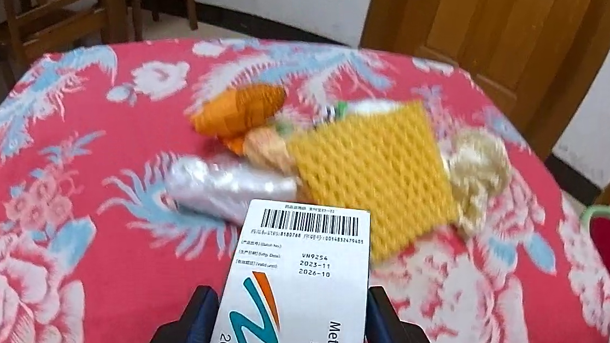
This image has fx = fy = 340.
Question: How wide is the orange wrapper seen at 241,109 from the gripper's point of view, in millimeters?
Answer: around 46mm

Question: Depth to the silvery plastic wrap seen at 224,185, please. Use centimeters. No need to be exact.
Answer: around 17cm

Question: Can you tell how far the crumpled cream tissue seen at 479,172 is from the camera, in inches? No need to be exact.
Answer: around 8in

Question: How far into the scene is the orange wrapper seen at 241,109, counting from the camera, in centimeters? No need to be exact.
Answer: around 20cm

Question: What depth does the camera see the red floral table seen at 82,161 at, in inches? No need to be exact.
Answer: around 8in

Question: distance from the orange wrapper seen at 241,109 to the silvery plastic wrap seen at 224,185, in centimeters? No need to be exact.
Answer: around 5cm

